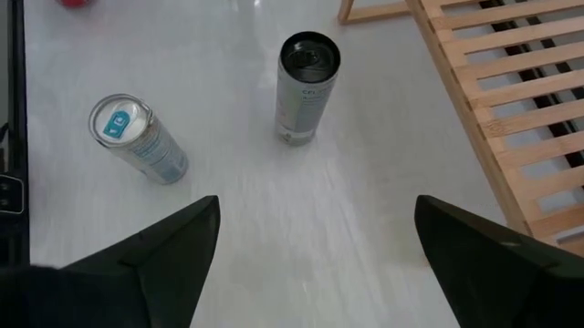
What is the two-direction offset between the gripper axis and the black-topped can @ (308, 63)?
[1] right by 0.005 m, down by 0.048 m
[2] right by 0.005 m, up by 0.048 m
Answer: 2
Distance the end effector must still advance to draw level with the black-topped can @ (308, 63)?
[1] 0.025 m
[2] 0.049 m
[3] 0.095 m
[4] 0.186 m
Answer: 4
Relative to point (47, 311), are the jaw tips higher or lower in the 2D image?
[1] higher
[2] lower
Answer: 1
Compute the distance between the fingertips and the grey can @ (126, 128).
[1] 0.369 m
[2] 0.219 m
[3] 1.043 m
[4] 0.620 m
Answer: 2
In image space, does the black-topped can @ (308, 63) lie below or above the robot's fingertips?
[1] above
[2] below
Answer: 1
